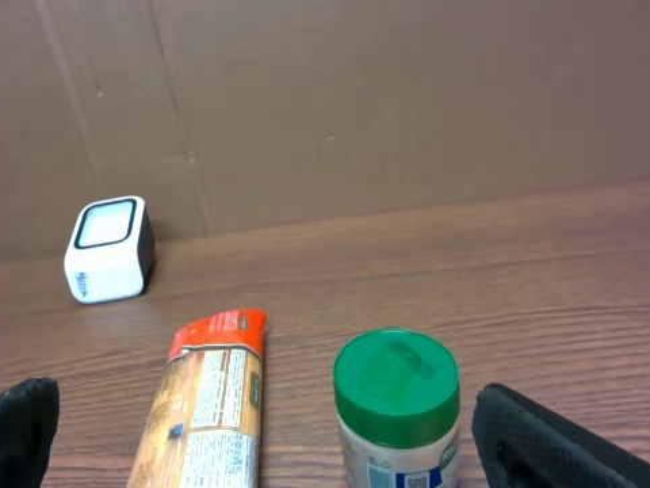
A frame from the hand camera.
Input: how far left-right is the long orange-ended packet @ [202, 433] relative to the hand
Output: Left by 4.1 centimetres
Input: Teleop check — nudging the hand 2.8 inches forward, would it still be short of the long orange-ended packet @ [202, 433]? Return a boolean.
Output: True
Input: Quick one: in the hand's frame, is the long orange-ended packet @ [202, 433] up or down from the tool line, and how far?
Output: Down by 15.7 centimetres
